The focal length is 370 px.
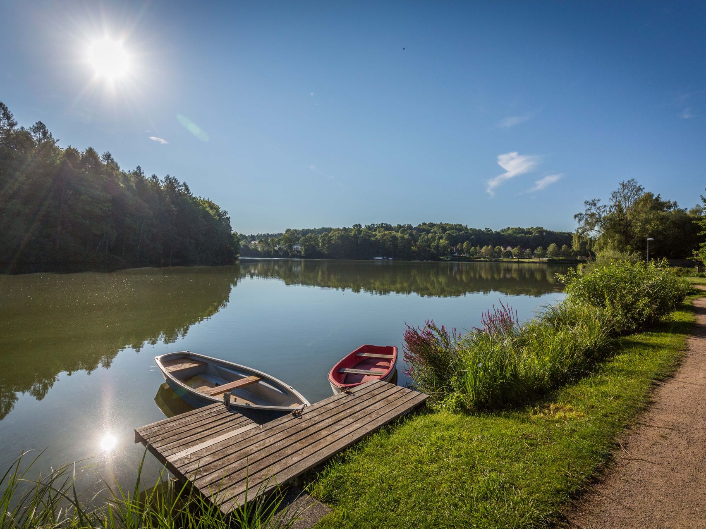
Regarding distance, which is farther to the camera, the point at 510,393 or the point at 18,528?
the point at 510,393

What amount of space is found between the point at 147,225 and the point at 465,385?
5952 centimetres

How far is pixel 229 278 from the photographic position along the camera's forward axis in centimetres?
3835

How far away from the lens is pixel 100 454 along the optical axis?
5891 mm

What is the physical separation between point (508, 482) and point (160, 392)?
772 cm

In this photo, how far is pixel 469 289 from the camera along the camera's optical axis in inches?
1160

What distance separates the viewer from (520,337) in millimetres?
7971

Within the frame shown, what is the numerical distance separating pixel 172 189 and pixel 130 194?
14.4 metres

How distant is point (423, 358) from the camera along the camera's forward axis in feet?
24.3

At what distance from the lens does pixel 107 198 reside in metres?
47.5

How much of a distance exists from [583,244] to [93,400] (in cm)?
5849

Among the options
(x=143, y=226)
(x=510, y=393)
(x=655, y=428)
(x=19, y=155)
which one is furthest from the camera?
(x=143, y=226)

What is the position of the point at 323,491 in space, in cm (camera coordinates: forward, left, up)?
(370, 29, -227)

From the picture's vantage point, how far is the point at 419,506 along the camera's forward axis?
131 inches

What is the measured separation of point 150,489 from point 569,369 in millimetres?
7036

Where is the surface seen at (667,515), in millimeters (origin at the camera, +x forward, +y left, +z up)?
(3030, -2598, -2070)

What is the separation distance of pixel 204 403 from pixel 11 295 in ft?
71.0

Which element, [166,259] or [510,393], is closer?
[510,393]

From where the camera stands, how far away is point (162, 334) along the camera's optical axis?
1356 centimetres

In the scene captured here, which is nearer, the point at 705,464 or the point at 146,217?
the point at 705,464

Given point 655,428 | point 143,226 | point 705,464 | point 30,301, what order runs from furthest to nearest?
1. point 143,226
2. point 30,301
3. point 655,428
4. point 705,464

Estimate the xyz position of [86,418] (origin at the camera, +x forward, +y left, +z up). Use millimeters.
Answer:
(7137, 5097, -2948)

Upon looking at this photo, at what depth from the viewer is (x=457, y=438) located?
4506 mm
